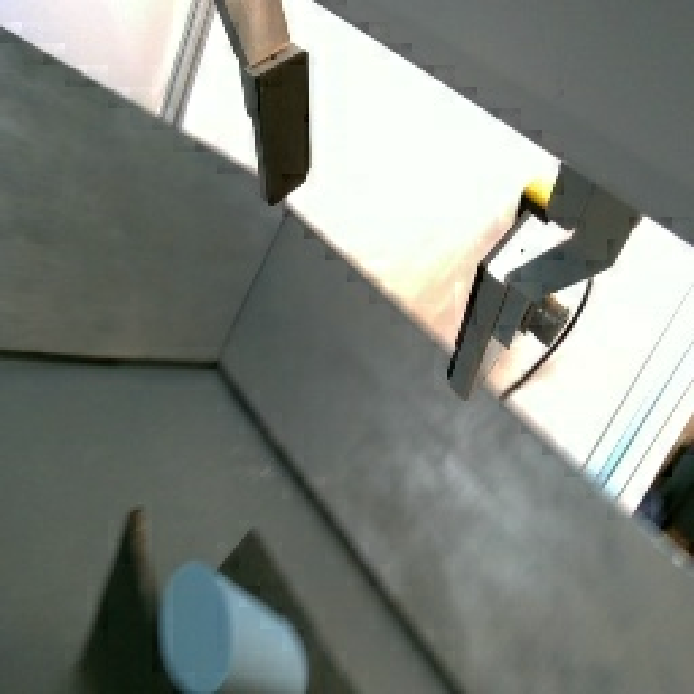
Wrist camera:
Compare the spot at pixel [410, 177] with the spot at pixel [332, 291]: which one is closer to the camera?
[A] the spot at pixel [410, 177]
[B] the spot at pixel [332, 291]
B
Is the spot at pixel [505, 158] further away from the camera than the spot at pixel [55, 535]?
[A] Yes
[B] No
A
Let me check the distance from the spot at pixel [505, 158] to the spot at pixel [85, 345].
[A] 14.2 cm
[B] 51.9 cm
[C] 27.2 cm
[D] 99.3 cm
B
What depth does the camera see the spot at pixel [145, 668] at?
[A] 12.6 cm
[B] 18.7 cm
[C] 27.8 cm
B
Estimate the camera's range to the spot at pixel [85, 345].
[A] 37.7 cm
[B] 68.5 cm
A
